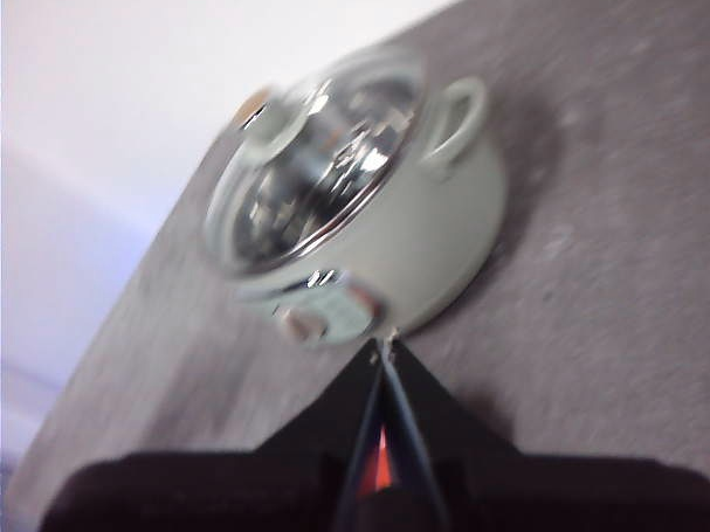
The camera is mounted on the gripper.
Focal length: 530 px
> How far do I need to slide sideways to line up with the pot at [357, 205]? I need it in millimetres. Roughly is fine.
left: 16 mm
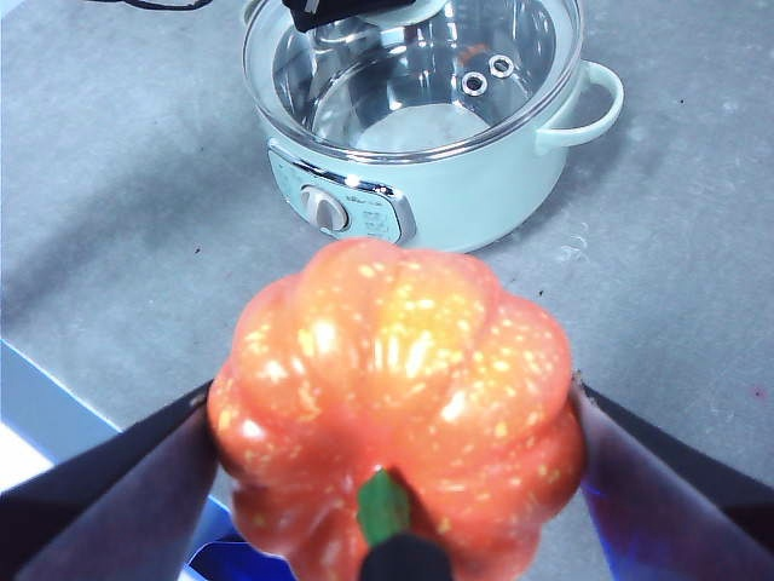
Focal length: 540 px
> How far do I need to slide sideways to line up with the pot at [415, 120]? I need it in millimetres. Roughly is fine.
right: 19 mm
